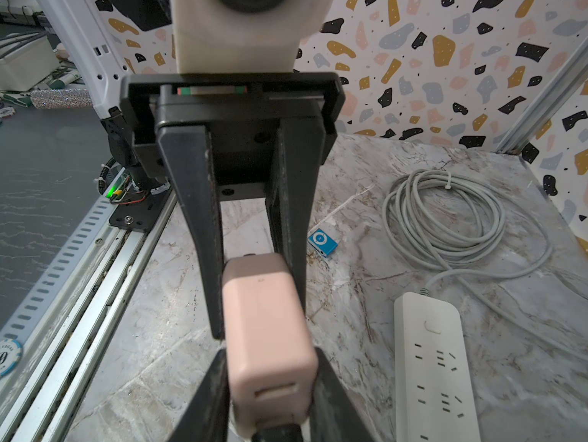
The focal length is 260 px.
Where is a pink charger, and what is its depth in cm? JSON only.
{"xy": [271, 355], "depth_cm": 7.0}
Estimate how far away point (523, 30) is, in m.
0.487
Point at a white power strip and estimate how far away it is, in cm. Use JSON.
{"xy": [435, 401], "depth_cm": 27.8}
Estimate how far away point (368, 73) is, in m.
0.585
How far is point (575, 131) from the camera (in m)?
0.505
